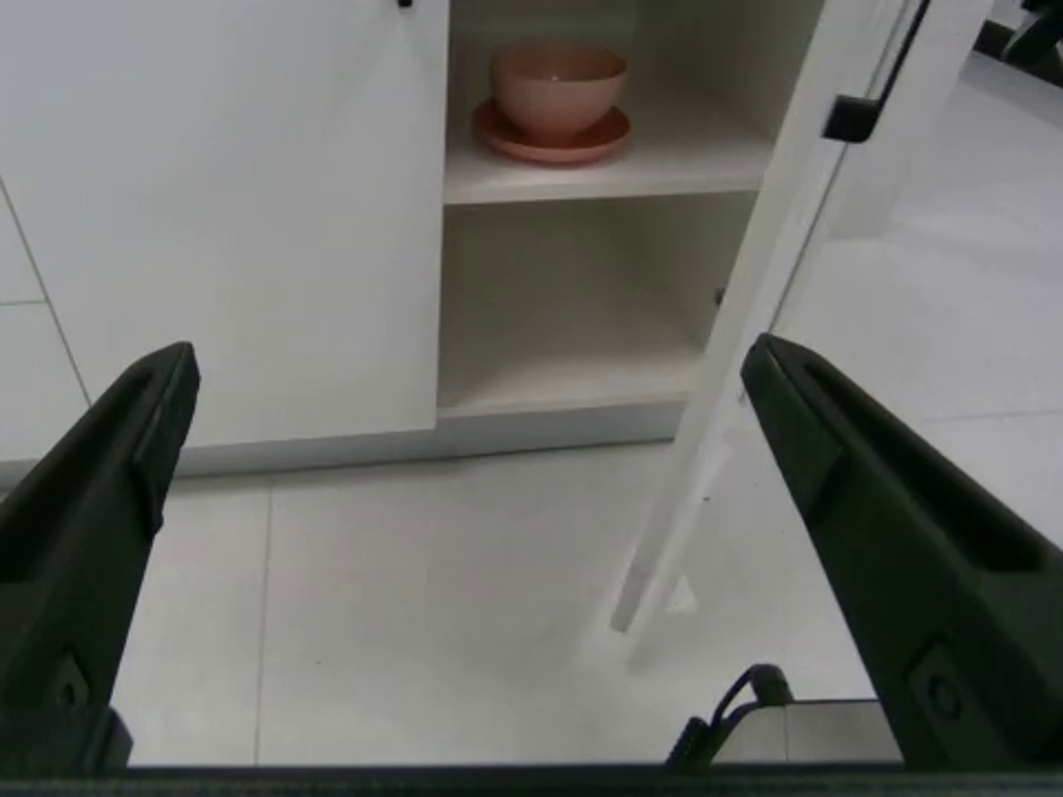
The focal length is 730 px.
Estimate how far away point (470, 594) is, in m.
0.835
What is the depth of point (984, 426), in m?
1.075
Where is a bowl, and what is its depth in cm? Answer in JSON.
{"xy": [548, 100], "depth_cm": 72.3}
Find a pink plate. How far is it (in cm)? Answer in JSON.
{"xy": [601, 140], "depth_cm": 75.1}
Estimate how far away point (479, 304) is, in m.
1.024
